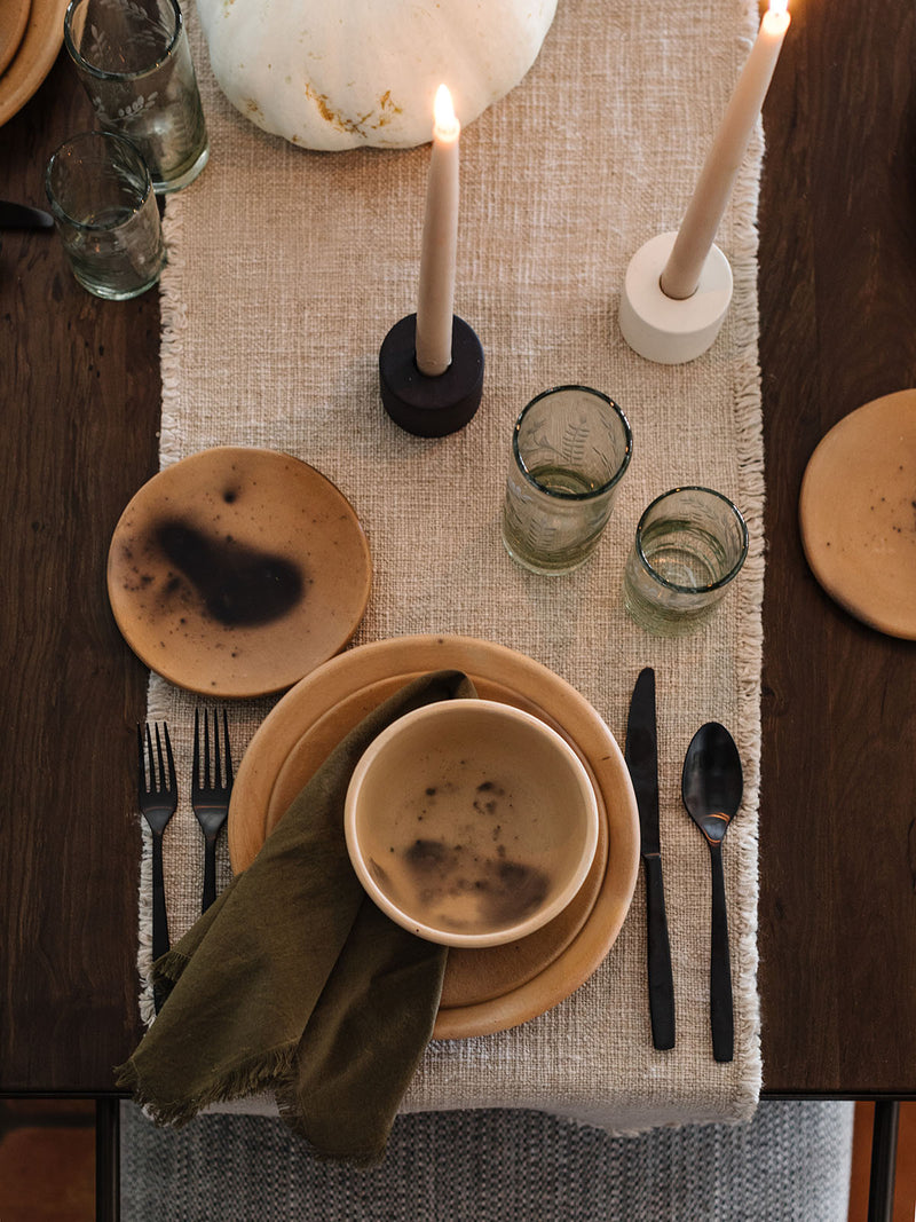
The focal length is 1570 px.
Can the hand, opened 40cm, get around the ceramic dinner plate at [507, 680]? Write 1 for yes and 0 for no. 1
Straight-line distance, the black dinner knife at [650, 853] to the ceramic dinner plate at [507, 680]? 14.4cm.
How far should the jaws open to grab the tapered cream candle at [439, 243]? 1.8cm.
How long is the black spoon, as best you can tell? 21.2cm.
